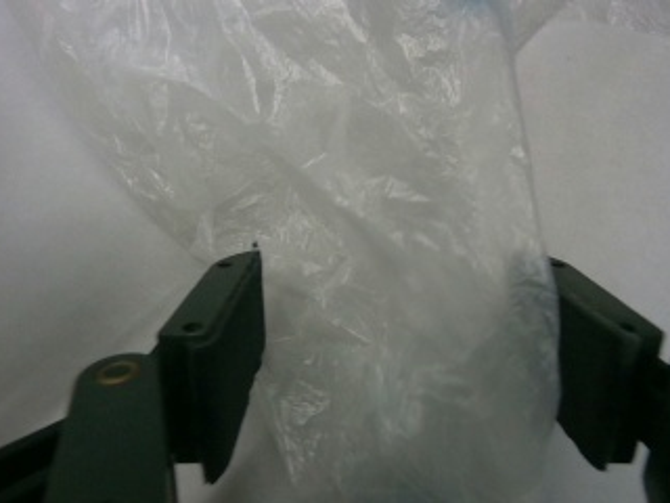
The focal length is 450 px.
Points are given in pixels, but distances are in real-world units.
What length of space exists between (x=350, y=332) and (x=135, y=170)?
7.0 cm

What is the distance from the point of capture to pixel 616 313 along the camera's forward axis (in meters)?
0.070

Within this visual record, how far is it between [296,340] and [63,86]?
110mm

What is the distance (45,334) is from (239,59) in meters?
0.088

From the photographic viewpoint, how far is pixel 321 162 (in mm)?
110

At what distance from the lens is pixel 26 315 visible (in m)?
0.112

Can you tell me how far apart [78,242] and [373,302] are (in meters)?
0.080

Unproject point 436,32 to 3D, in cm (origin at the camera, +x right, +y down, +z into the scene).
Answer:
(3.1, -6.8, 13.9)

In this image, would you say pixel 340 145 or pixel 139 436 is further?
pixel 340 145

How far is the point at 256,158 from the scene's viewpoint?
110 millimetres

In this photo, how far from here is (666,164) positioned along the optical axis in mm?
129

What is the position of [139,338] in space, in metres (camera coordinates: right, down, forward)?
(-0.047, 0.021, 0.110)

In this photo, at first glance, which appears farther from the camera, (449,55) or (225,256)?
(449,55)

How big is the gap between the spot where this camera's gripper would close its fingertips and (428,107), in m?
0.047

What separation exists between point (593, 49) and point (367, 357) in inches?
5.17

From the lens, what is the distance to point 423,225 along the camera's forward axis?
101mm

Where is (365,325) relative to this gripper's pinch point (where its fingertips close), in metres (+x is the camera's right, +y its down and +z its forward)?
(-0.008, 0.009, -0.020)

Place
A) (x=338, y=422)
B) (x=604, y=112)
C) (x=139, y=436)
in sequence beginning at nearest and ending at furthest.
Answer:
(x=139, y=436), (x=338, y=422), (x=604, y=112)

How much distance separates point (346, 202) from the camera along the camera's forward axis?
103 millimetres

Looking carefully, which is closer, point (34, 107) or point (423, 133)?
point (423, 133)

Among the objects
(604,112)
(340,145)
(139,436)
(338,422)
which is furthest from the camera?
(604,112)

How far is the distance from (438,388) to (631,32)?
0.471 ft

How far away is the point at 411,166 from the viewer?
0.360 ft

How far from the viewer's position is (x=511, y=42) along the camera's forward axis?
14.5cm

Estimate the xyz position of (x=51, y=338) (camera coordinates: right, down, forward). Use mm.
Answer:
(-68, 21, 110)

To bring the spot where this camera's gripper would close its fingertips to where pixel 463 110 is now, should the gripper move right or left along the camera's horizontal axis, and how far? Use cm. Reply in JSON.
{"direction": "right", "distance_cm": 2.1}

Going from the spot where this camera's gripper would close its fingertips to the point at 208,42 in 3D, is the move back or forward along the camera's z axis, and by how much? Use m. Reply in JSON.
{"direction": "forward", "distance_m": 0.020}
